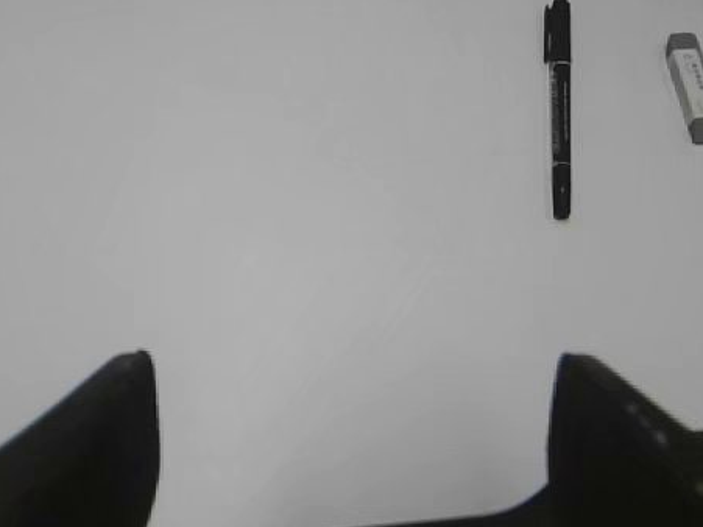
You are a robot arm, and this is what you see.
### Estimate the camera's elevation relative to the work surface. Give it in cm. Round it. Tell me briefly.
The lens's height over the work surface is 34 cm.

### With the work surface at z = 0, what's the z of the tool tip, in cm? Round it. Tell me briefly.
The tool tip's height over the work surface is 22 cm.

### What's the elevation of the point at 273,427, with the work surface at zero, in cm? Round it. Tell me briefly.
Relative to the work surface, the height of the point at 273,427 is 0 cm.

